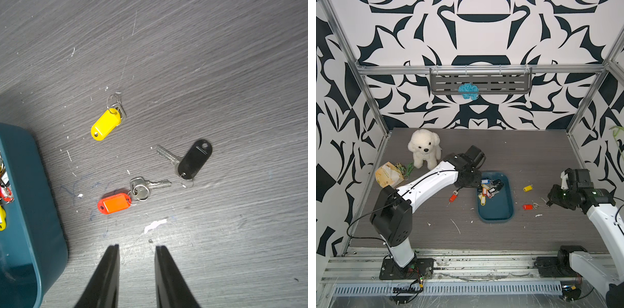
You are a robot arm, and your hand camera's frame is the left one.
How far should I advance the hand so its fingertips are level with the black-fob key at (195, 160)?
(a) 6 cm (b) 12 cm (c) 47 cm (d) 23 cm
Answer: b
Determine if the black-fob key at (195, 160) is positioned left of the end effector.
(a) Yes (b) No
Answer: b
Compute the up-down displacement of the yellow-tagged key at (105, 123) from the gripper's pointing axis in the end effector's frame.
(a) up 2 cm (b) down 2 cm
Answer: a
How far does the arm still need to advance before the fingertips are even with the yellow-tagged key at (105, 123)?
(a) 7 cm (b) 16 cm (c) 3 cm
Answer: b
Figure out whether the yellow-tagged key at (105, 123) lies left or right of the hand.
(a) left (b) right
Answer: a
